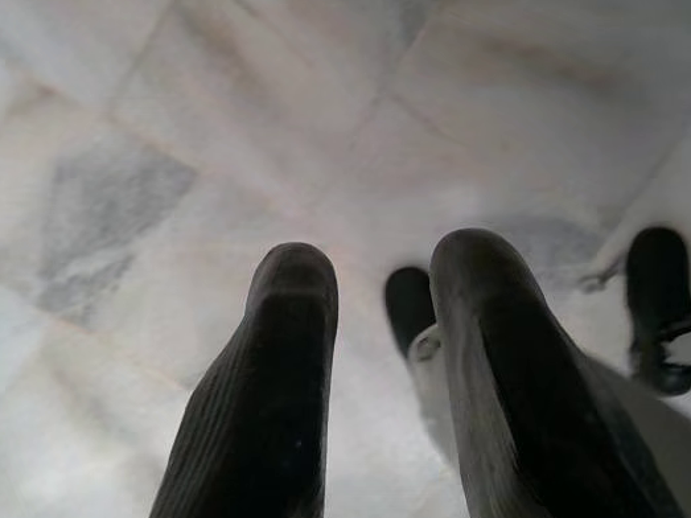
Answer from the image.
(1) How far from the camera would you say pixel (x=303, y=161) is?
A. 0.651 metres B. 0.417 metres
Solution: A
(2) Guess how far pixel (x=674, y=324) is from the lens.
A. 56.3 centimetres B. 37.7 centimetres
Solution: A
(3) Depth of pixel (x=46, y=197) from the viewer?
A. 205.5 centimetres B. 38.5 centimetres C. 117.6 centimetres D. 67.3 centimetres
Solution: D
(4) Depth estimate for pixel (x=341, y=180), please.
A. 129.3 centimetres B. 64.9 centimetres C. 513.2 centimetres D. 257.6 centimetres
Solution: B
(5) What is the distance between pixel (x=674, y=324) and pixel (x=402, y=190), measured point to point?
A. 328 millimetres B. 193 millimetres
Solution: A
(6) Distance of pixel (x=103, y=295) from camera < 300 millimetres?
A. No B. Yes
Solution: A
